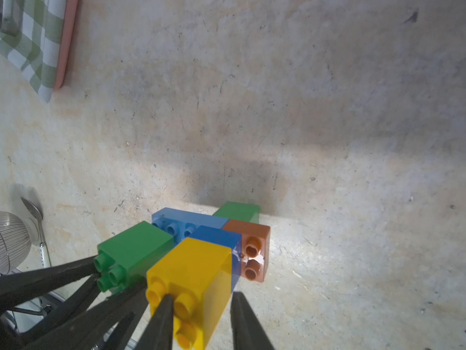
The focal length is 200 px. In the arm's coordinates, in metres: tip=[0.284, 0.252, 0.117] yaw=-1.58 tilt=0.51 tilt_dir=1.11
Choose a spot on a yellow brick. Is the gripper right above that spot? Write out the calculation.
Yellow brick: at (192, 272)
Spot straight below the gripper: (207, 297)
Gap right in the picture ≈ -0.007 m
Gap up in the picture ≈ 0.013 m
Picture right, in the arm's axes = (cos(yaw), sin(yaw)) = (cos(-1.58), sin(-1.58)) = (-0.009, -1.000)
Picture up, in the arm's axes = (-sin(yaw), cos(yaw)) = (1.000, -0.009)
Move = gap right * picture right + gap up * picture up = -0.007 * (-0.009, -1.000) + 0.013 * (1.000, -0.009) = (0.013, 0.007) m
Target = tip + move = (0.284, 0.252) + (0.013, 0.007) = (0.297, 0.259) m
Distance to move = sqrt(0.013^2 + 0.007^2) = 0.015 m
Lined up (within 0.02 m)? 0.015 < 0.02, so yes
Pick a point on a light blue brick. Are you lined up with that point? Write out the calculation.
Light blue brick: at (176, 221)
Spot straight below the gripper: (207, 297)
Gap right in the picture ≈ -0.043 m
Gap up in the picture ≈ 0.013 m
Picture right, in the arm's axes = (cos(yaw), sin(yaw)) = (cos(-1.58), sin(-1.58)) = (-0.009, -1.000)
Picture up, in the arm's axes = (-sin(yaw), cos(yaw)) = (1.000, -0.009)
Move = gap right * picture right + gap up * picture up = -0.043 * (-0.009, -1.000) + 0.013 * (1.000, -0.009) = (0.013, 0.043) m
Target = tip + move = (0.284, 0.252) + (0.013, 0.043) = (0.297, 0.295) m
Distance to move = sqrt(0.013^2 + 0.043^2) = 0.045 m
Lined up (within 0.02 m)? 0.045 >= 0.02, so no
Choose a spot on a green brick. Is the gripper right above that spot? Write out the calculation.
Green brick: at (133, 250)
Spot straight below the gripper: (207, 297)
Gap right in the picture ≈ -0.050 m
Gap up in the picture ≈ 0.008 m
Picture right, in the arm's axes = (cos(yaw), sin(yaw)) = (cos(-1.58), sin(-1.58)) = (-0.009, -1.000)
Picture up, in the arm's axes = (-sin(yaw), cos(yaw)) = (1.000, -0.009)
Move = gap right * picture right + gap up * picture up = -0.050 * (-0.009, -1.000) + 0.008 * (1.000, -0.009) = (0.008, 0.050) m
Target = tip + move = (0.284, 0.252) + (0.008, 0.050) = (0.292, 0.302) m
Distance to move = sqrt(0.008^2 + 0.050^2) = 0.051 m
Lined up (within 0.02 m)? 0.051 >= 0.02, so no
